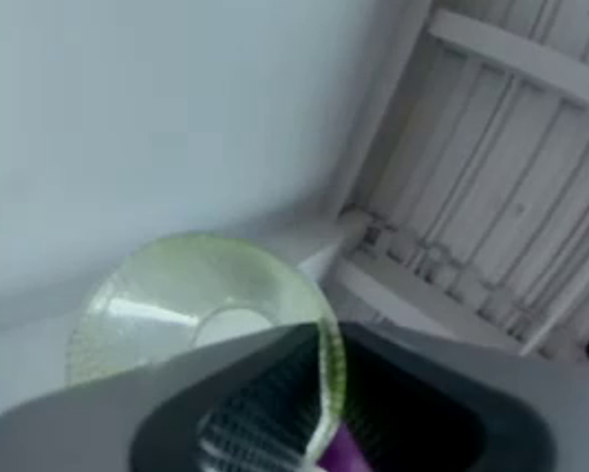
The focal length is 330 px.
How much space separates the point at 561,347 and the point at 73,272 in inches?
95.10

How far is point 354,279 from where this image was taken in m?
2.044

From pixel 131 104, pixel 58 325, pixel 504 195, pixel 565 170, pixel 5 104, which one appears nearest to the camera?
pixel 5 104

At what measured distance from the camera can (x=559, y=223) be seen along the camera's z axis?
4.966 ft

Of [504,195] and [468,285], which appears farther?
[468,285]

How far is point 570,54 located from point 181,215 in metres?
1.965

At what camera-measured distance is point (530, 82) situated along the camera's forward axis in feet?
4.508

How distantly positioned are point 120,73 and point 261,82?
480mm

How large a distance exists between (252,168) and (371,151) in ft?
2.543

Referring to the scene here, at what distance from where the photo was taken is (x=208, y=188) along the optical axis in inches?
45.49

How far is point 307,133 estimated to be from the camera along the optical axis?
1402mm

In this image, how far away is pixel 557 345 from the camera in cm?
169.1

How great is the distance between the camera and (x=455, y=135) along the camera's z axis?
1709mm

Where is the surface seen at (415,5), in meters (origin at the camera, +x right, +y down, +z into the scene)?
(0.587, -1.088, 1.289)

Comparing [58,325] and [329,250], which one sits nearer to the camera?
[58,325]

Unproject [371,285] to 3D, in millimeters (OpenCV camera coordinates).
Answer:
(454, 303, 1980)

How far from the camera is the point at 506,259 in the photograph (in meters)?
1.750
